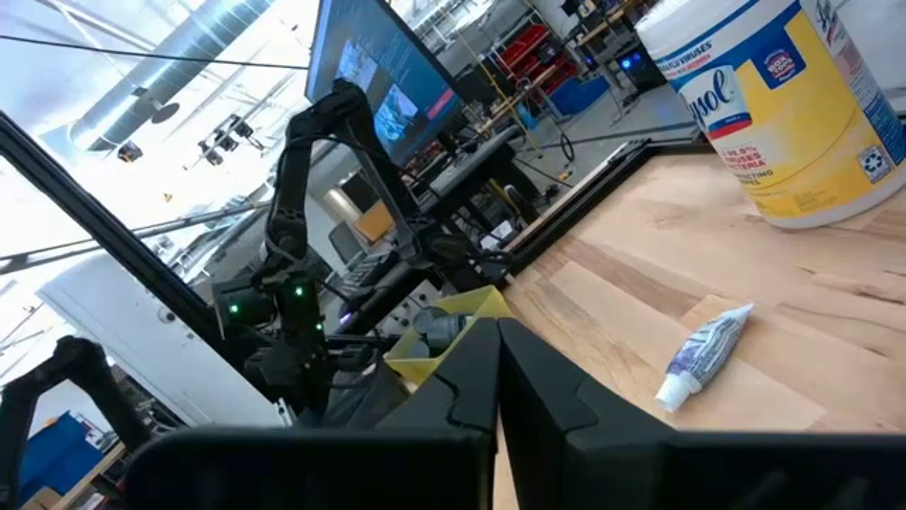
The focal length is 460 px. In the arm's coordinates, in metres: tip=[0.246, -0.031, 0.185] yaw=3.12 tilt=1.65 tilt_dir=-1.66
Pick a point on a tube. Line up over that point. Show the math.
Tube: at (702, 354)
Spot straight below the gripper: below the image
Error right in the image ≈ 0.059 m
Error up in the image ≈ 0.195 m
Image right, in the arm's axes = (cos(yaw), sin(yaw)) = (cos(3.12), sin(3.12)) = (-1.000, 0.022)
Image up, in the arm's axes = (-sin(yaw), cos(yaw)) = (-0.022, -1.000)
Move = error right * image right + error up * image up = 0.059 * (-1.000, 0.022) + 0.195 * (-0.022, -1.000) = (-0.063, -0.194) m
Target = tip + move = (0.246, -0.031) + (-0.063, -0.194) = (0.183, -0.225) m
Distance to move = sqrt((-0.063)^2 + (-0.194)^2) = 0.204 m
Lined up to begin with (within 0.02 m)? 0.204 >= 0.02, so no
